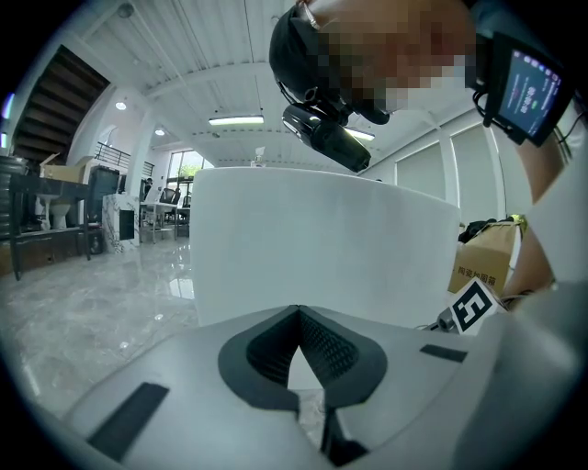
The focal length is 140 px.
**Question:** From the camera's viewpoint, is the surface at (401, 285) closer in than the surface at (278, 117)?
A) Yes B) No
**Answer:** A

**Question:** camera to the surface at (324, 246) distance pls
A) 12.0 cm B) 24.1 cm
**Answer:** B

**Question:** What's the depth to the surface at (332, 200)?
A) 41.5 cm B) 23.5 cm
**Answer:** B

**Question:** how far away is the surface at (269, 112) from the camera in this shot
A) 114.1 cm B) 236.5 cm
**Answer:** B

**Question:** Find the distance between the surface at (311, 235) and the camera.
A) 23.9 cm B) 14.0 cm
**Answer:** A

**Question:** camera to the surface at (230, 313) distance pls
A) 45.7 cm B) 12.9 cm C) 24.3 cm D) 6.9 cm
**Answer:** C

**Question:** The surface at (230, 313) to the surface at (332, 200), how far?
A) 29.3 cm B) 14.4 cm
**Answer:** A

